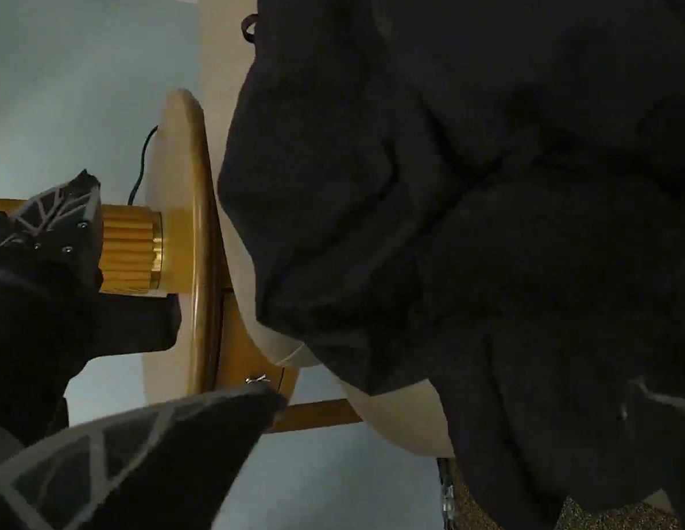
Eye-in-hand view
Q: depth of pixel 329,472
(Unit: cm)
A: 116.6
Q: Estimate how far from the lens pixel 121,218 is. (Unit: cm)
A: 75.1
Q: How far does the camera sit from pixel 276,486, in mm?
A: 1112
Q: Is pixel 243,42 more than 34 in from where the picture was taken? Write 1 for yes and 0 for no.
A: 0
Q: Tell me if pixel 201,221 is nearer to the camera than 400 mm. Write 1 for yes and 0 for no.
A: 0
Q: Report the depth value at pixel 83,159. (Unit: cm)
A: 118.9
